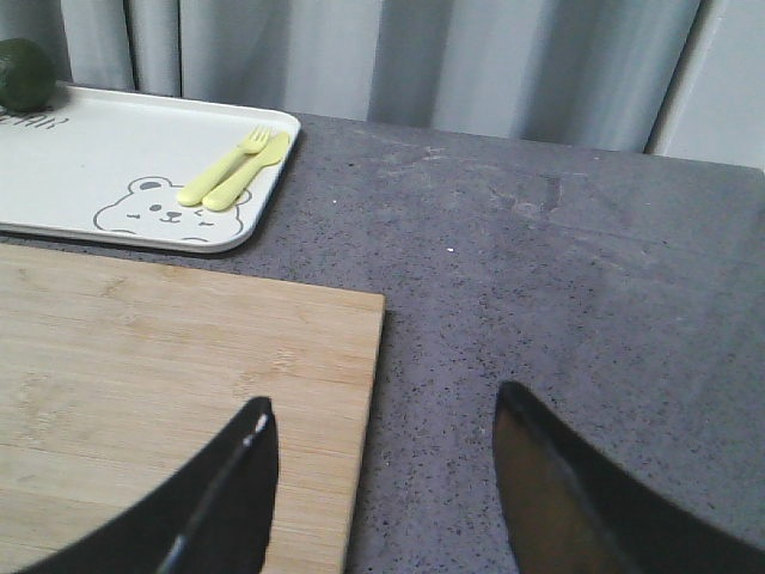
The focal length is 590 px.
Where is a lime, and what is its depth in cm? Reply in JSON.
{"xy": [28, 74], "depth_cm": 57.9}
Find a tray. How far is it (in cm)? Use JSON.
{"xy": [93, 166], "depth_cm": 53.1}
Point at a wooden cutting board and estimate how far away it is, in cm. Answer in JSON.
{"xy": [132, 358], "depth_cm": 33.5}
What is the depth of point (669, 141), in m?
0.66
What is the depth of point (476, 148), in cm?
64.8
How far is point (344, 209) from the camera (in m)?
0.52
